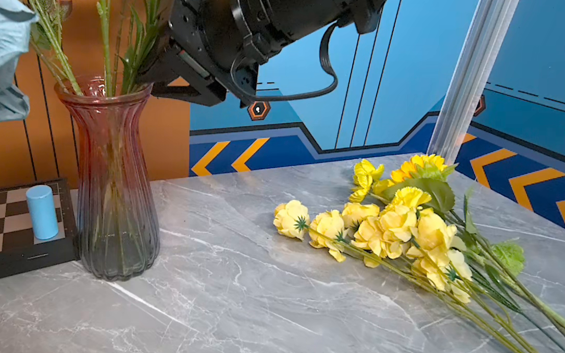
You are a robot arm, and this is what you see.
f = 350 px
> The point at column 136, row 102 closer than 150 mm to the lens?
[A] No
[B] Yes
A
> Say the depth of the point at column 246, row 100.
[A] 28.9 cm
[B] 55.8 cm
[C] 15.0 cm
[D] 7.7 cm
A
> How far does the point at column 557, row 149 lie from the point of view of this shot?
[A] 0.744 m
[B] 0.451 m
A
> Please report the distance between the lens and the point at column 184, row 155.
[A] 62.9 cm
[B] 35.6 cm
A
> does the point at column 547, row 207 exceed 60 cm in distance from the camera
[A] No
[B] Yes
B
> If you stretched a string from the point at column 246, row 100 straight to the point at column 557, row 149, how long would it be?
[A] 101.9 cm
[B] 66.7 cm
B
